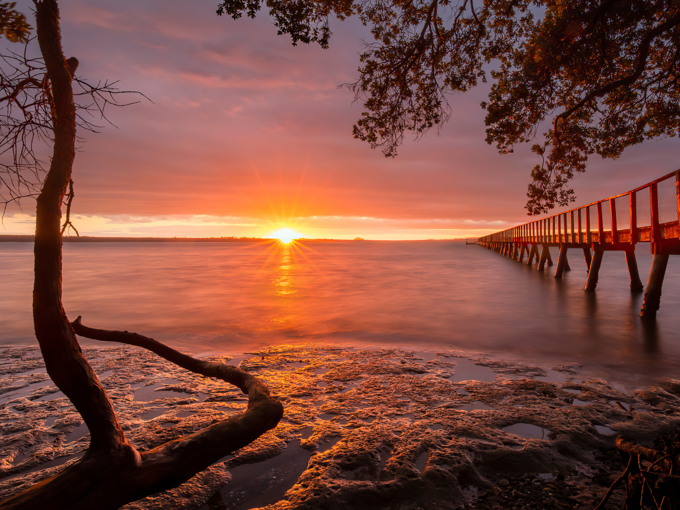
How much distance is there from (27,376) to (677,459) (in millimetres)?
7749

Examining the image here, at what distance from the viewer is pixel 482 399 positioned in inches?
176

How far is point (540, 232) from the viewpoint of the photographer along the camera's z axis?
23.9 metres

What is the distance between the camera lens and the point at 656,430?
135 inches

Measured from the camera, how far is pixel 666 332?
26.9 ft

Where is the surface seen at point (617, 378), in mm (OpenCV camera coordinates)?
(4108, 1832, 5177)

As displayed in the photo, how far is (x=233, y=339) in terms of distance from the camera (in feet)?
30.6

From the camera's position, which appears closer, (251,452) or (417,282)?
(251,452)

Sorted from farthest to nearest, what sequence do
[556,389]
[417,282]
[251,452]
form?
[417,282], [556,389], [251,452]

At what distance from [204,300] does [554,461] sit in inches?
590

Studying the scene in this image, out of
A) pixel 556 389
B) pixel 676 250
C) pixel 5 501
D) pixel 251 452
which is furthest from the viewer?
pixel 676 250

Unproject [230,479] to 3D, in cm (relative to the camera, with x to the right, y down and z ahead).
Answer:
(-85, 179, 313)

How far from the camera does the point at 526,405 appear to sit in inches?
164

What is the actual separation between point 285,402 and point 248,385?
2088 millimetres

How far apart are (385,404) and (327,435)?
0.97 metres

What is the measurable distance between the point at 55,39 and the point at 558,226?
20.9 metres

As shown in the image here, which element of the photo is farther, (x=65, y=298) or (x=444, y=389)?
(x=65, y=298)

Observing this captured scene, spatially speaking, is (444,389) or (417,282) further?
(417,282)

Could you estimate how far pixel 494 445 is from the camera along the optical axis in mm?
3318

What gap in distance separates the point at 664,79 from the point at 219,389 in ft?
37.5

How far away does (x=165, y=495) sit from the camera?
2.94 meters

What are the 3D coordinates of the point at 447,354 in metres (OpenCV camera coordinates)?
(2.05, 1.87, 6.92)

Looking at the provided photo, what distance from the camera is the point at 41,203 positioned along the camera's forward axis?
2091 millimetres
